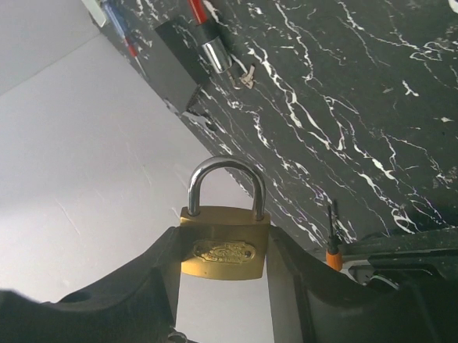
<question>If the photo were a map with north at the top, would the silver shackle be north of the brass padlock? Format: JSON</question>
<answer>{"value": "yes"}</answer>
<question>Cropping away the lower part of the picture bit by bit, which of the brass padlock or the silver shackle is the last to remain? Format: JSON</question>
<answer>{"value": "the silver shackle"}</answer>
